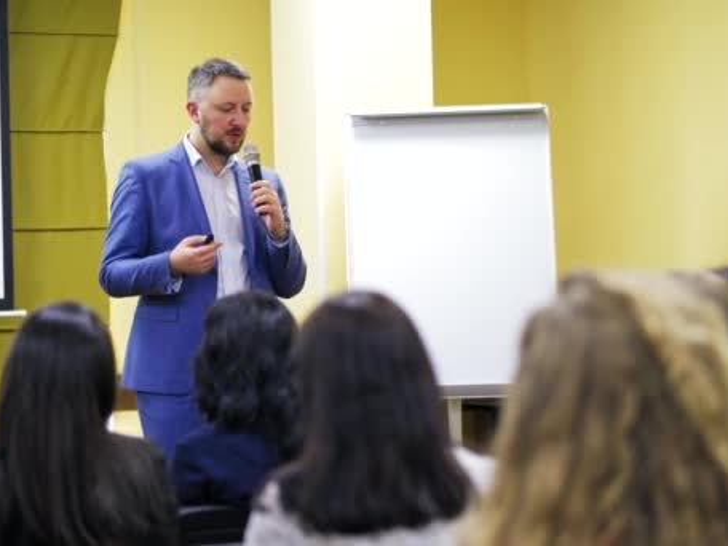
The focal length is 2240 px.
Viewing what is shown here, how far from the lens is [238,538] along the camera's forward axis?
3.46m

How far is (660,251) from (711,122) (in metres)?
0.75

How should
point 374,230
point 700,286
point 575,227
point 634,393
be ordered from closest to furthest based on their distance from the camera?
point 634,393 < point 700,286 < point 374,230 < point 575,227

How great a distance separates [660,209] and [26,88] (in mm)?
2282

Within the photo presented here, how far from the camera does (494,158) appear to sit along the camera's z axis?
23.7ft

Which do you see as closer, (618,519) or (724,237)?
(618,519)

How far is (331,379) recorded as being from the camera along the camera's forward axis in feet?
7.93

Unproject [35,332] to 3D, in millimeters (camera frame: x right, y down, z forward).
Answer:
(-460, 84, 3137)

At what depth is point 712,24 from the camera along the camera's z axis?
7.36m

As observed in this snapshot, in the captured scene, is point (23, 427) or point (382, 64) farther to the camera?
point (382, 64)

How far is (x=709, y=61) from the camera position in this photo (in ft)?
24.2

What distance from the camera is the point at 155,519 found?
3228 mm

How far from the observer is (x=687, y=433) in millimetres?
1748

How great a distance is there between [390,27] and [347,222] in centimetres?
79

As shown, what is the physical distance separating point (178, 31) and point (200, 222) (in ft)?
10.8

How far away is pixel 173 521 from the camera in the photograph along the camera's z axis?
3266 millimetres

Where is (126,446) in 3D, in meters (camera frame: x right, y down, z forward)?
(-0.35, 0.25, 3.28)

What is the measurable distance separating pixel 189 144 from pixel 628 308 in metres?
4.35

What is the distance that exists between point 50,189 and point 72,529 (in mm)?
4959

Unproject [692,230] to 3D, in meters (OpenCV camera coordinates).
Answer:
(1.10, -0.14, 7.57)

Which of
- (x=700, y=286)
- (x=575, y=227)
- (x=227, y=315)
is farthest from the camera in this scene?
(x=575, y=227)

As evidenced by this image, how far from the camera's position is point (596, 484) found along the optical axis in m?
1.76

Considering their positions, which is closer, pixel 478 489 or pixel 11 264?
pixel 478 489
